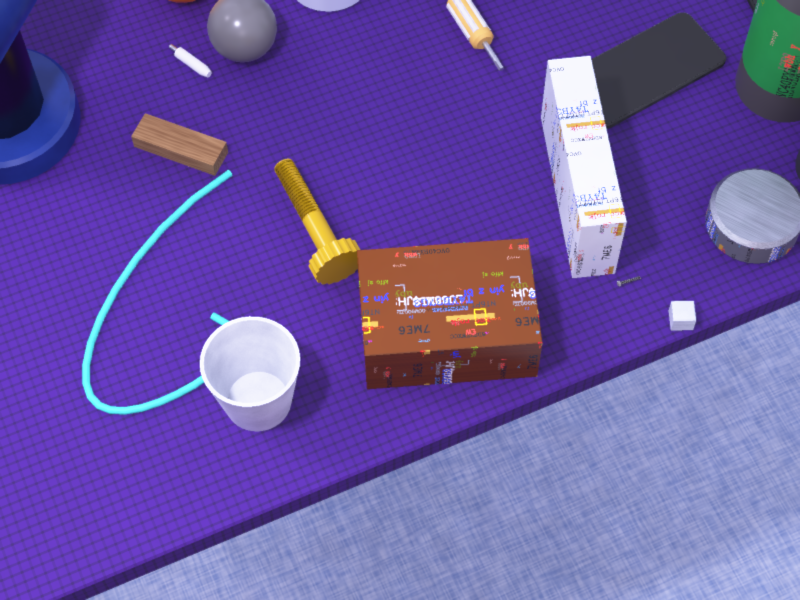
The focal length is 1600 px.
- How far does the camera sit from the box at pixel (449,313)? No need to be exact.
- 1.3 meters
- Any idea how far the spot at (787,30) is from the cube at pixel (682,315)? No need to be exact.
- 0.3 meters
- So how far away from us is the cube at pixel (682,315) in this picture? No need to be exact.
- 1.4 meters
- Compared with the spot at (408,261), is the spot at (642,511) farther from the camera?
- yes
- How long would a straight line from the spot at (604,61) to the box at pixel (449,313) be? No need to be exact.
- 0.3 meters
- Looking at this photo, what's the depth of the block at pixel (180,144)? No need to be exact.
- 1.5 meters
